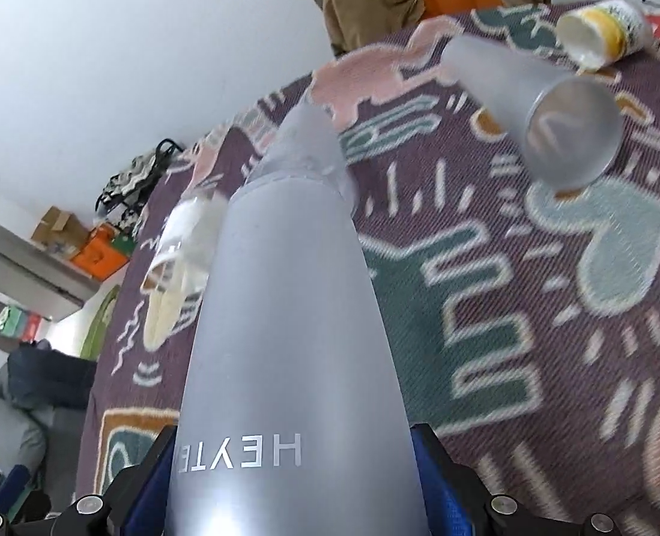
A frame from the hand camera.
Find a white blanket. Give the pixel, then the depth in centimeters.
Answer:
I can't spot any white blanket.
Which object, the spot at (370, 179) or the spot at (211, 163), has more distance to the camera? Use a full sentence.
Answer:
Between the spot at (370, 179) and the spot at (211, 163), the greater distance from the camera belongs to the spot at (211, 163).
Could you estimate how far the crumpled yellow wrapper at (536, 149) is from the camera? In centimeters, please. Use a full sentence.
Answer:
The camera can't see the crumpled yellow wrapper from here.
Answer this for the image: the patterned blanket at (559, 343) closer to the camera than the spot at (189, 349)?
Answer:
Yes.
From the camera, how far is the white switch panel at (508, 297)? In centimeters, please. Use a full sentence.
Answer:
I don't see the white switch panel anywhere in the frame.
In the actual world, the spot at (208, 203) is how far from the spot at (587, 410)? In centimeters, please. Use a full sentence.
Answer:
The actual distance between the spot at (208, 203) and the spot at (587, 410) is close to 35.6 cm.
